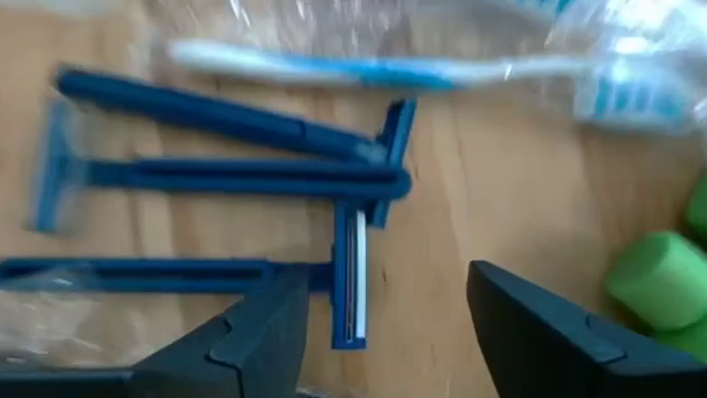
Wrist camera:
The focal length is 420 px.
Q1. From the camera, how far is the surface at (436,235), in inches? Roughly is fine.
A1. 5 inches

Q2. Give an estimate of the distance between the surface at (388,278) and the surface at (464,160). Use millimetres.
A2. 42 millimetres

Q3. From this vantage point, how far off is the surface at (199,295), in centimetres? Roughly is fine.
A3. 12 centimetres

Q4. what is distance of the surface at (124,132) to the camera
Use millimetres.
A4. 133 millimetres

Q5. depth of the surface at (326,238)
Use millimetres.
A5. 126 millimetres

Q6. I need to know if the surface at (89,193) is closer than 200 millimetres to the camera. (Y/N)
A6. Y

